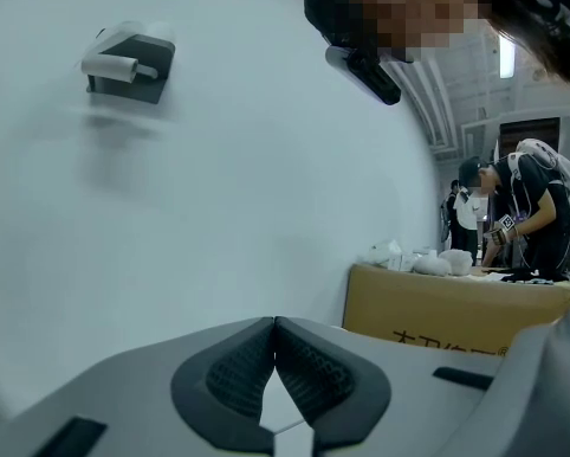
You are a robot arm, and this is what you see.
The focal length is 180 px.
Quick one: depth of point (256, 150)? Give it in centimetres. 47.5 centimetres.
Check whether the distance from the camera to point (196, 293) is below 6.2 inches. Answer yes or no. No
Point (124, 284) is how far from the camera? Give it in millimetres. 280 millimetres, roughly.
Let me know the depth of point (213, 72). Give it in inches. Around 15.5 inches.
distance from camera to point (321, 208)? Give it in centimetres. Approximately 63.1 centimetres.
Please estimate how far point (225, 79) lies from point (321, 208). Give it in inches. It's about 20.3 inches.
